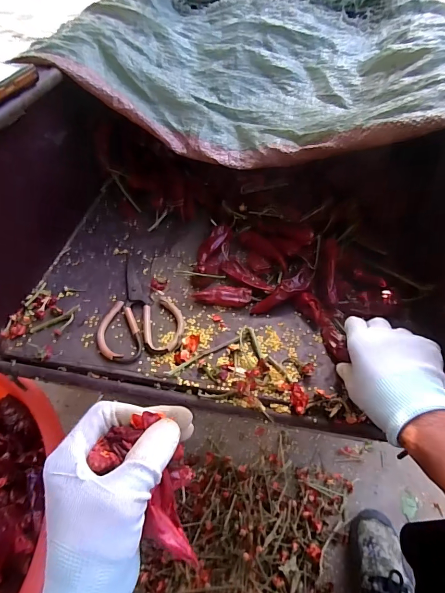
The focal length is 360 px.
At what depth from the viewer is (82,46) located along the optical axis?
553 mm

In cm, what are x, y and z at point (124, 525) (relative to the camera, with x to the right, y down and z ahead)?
(-5.6, 13.1, 20.7)

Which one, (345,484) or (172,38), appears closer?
(172,38)

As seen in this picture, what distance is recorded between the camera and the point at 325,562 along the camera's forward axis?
0.653m

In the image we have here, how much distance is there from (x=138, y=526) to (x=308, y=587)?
58.4 centimetres

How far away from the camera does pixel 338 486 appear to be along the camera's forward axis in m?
0.731

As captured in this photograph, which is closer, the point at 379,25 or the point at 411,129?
the point at 411,129

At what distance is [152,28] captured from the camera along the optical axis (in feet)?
2.084

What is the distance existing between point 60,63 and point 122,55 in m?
0.100

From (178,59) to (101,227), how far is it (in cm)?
31.2

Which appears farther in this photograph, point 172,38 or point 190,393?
point 172,38

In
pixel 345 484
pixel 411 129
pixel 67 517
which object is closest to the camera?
pixel 67 517

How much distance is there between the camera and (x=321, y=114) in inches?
19.98

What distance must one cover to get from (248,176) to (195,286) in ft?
0.710

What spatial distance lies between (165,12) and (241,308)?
1.979 ft

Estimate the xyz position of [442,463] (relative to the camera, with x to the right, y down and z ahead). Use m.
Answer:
(0.169, 0.128, 0.278)

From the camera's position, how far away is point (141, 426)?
24.9 cm

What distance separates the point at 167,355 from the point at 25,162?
1.073ft

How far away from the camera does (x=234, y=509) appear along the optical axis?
66.9cm

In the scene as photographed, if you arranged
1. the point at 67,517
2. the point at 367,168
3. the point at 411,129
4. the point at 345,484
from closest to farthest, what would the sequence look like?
1. the point at 67,517
2. the point at 411,129
3. the point at 367,168
4. the point at 345,484

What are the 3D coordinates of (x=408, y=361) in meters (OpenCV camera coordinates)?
(0.171, 0.059, 0.334)

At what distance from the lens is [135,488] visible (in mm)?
214

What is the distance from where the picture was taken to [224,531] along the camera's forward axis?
0.644 m
